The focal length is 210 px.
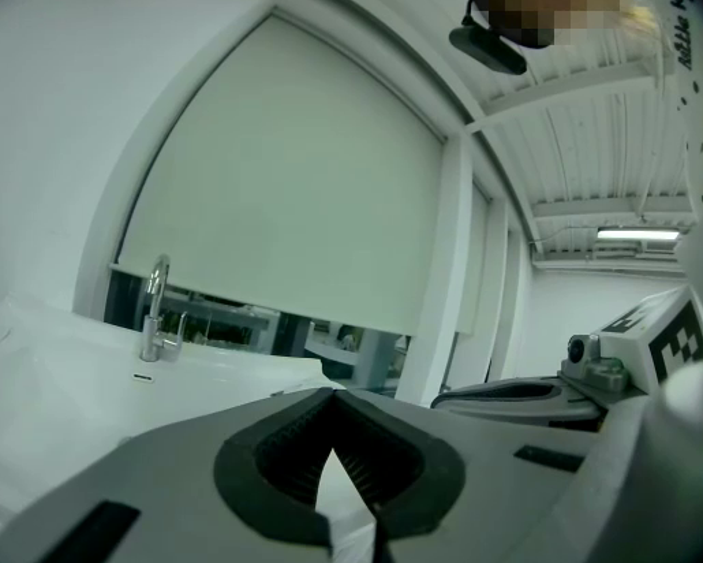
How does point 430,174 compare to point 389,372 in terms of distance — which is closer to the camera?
point 430,174

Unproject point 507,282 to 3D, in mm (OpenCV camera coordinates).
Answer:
(2154, -5, 2542)

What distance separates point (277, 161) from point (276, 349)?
0.892m

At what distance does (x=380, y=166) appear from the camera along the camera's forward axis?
107.8cm

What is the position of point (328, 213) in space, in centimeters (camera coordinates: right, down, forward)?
(-10.0, -30.3, 89.5)

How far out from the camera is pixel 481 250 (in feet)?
6.538

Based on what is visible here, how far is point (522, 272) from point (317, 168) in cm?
311.3

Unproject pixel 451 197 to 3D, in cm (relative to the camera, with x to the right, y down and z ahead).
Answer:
(72.4, -60.5, 138.5)

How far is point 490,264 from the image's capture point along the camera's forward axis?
79.06 inches

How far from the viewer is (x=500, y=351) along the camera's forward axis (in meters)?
2.373

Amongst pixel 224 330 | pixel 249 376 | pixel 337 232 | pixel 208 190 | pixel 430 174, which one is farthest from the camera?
pixel 430 174

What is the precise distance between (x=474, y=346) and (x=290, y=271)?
2002 millimetres

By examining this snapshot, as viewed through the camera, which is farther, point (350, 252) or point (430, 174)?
point (430, 174)

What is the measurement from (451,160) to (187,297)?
2.080 metres

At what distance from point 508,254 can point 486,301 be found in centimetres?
120.8

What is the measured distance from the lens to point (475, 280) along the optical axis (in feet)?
6.290

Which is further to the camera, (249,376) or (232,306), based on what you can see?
(232,306)

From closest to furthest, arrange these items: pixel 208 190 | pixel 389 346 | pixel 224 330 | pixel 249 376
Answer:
pixel 249 376 → pixel 208 190 → pixel 224 330 → pixel 389 346

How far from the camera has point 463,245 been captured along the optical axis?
1.360m

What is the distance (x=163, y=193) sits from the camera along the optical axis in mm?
509

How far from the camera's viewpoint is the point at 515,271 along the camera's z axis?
2.496m

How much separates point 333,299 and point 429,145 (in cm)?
137.6

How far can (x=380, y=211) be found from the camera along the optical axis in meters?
1.081
